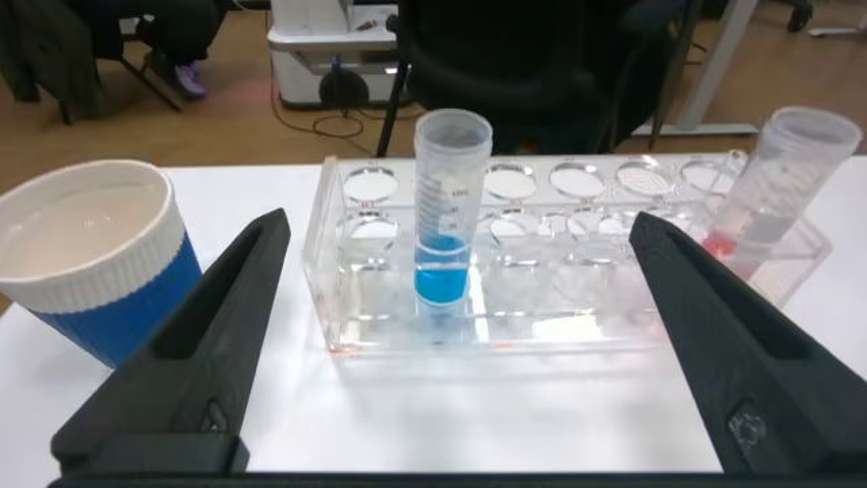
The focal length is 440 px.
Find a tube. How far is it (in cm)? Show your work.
Position in the image: (447, 216)
Edges: (415, 212), (478, 212)
Apparent size = 478 − 415 = 63 px
Actual size ≈ 2.7 cm
Distance = focal length × actual size ÷ apparent size = 440 × 2.7 ÷ 63 = 18.9 cm
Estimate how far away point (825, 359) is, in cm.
7.7
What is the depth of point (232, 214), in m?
0.316
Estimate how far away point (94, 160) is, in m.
1.621
